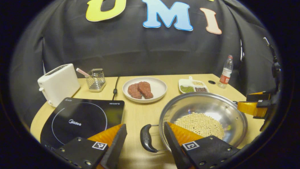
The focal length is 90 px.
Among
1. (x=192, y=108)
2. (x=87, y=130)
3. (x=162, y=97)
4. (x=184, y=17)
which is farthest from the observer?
(x=184, y=17)

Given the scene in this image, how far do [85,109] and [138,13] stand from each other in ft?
2.184

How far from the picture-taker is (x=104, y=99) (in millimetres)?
376

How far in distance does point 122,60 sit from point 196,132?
59.2cm

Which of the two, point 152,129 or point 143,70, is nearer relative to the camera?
point 152,129

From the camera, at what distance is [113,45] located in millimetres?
504

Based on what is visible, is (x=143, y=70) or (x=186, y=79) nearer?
(x=186, y=79)

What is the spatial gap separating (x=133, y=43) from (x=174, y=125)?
0.554 m

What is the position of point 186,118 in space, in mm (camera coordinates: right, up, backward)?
(119, -125, -257)

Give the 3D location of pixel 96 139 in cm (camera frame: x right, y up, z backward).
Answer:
(-6.7, -8.2, -8.0)

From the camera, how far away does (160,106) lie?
0.350 meters

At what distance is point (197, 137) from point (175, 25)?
679 mm

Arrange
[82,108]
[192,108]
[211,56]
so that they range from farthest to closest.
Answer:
[211,56], [192,108], [82,108]

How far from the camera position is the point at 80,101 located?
0.841 feet

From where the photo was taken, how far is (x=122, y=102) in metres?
0.286

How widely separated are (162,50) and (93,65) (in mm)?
500

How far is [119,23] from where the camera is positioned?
0.435 meters

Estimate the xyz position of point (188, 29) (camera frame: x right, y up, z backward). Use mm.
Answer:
(291, 451, -502)

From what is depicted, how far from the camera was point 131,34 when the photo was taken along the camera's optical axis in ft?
1.603

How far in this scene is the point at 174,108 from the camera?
259 mm

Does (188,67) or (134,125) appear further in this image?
(188,67)

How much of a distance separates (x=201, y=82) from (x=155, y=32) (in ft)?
1.543

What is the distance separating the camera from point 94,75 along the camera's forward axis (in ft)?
1.388
